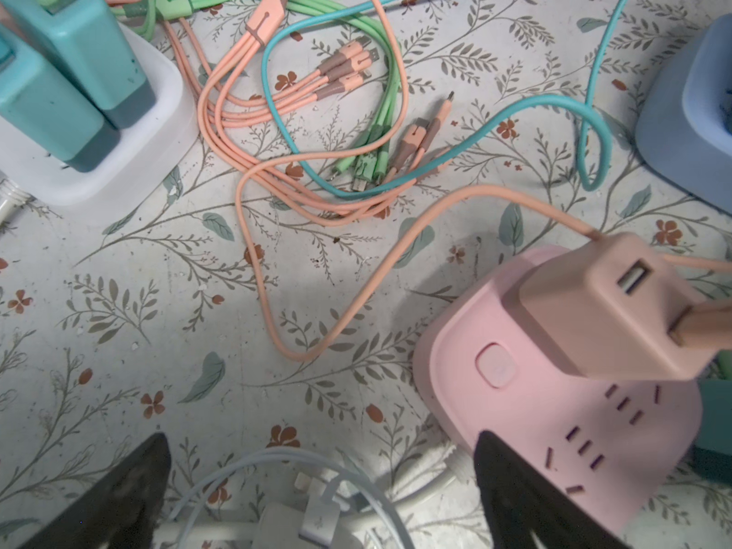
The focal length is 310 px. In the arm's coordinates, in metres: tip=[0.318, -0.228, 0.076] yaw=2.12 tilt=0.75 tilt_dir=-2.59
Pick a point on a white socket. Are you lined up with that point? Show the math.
White socket: pixel (147, 157)
Where the gripper would land if lowered vertically: (318, 419)
Error right in the image: about -0.091 m
Error up in the image: about 0.125 m
Image right, in the arm's axes = (cos(yaw), sin(yaw)) = (cos(2.12), sin(2.12)) = (-0.522, 0.853)
Image up, in the arm's axes = (-sin(yaw), cos(yaw)) = (-0.853, -0.522)
Move = error right * image right + error up * image up = -0.091 * (-0.522, 0.853) + 0.125 * (-0.853, -0.522) = (-0.059, -0.143) m
Goal = tip + move = (0.318, -0.228) + (-0.059, -0.143) = (0.259, -0.371) m
Distance to move = sqrt((-0.059)^2 + (-0.143)^2) = 0.155 m
Lined up (within 0.02 m)? 0.155 >= 0.02, so no
